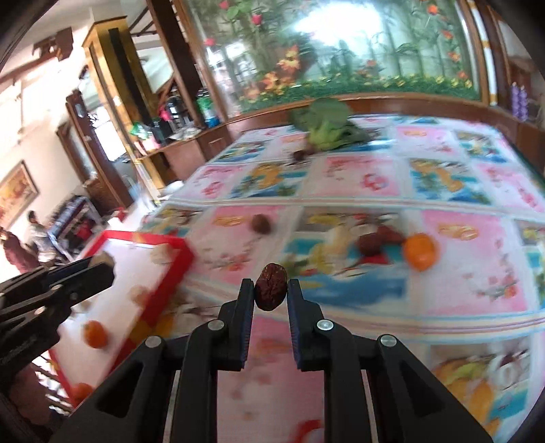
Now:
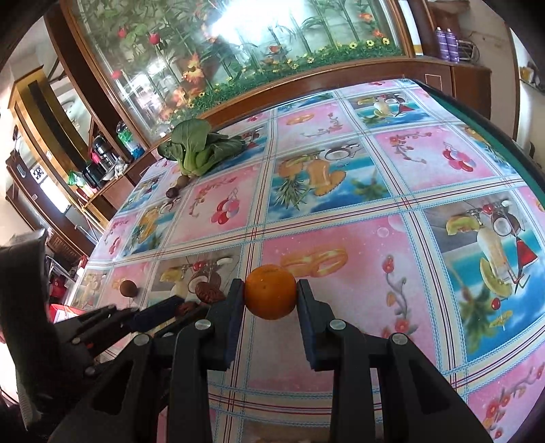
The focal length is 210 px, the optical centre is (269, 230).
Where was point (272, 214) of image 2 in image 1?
[420, 194]
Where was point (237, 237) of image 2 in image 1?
[396, 203]
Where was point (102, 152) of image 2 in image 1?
[174, 112]
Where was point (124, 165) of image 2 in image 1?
[197, 130]
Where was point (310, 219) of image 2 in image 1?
[449, 204]
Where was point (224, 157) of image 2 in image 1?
[354, 141]
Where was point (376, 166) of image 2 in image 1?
[481, 185]
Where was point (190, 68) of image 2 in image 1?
[288, 57]
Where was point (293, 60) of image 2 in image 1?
[385, 79]
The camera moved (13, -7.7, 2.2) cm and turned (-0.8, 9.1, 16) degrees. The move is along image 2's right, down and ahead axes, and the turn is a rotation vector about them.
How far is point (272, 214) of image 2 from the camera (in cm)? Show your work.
In image 1: (420, 194)
Lens distortion: too large to triangulate
Depth by eye ~ 21.2 cm
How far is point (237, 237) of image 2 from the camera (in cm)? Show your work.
In image 1: (396, 203)
Lens distortion: too large to triangulate
Depth by eye ~ 21.0 cm
